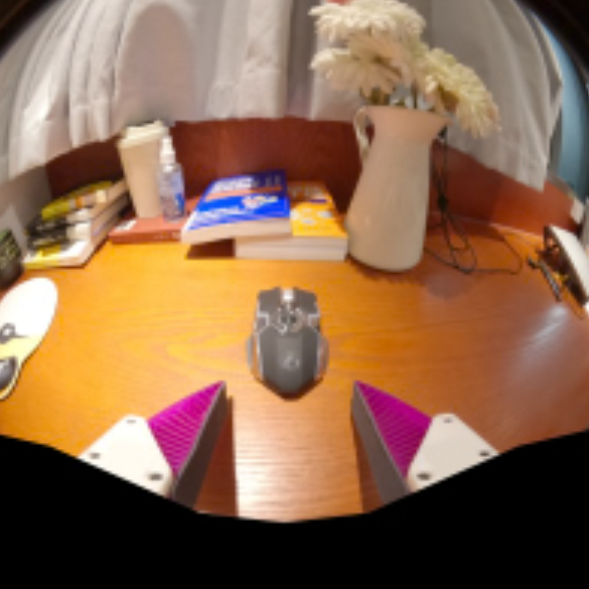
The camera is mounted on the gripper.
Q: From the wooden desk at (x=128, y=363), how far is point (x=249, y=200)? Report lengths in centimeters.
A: 27.3 cm.
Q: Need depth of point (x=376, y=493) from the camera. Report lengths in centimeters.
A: 14.6 cm.
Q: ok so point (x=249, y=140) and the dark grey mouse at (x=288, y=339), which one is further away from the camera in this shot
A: Point (x=249, y=140).
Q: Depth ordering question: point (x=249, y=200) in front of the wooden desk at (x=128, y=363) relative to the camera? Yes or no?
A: No.
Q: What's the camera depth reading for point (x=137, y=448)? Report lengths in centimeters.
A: 7.5 cm.
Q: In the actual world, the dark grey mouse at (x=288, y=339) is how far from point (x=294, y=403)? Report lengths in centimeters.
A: 5.4 cm.
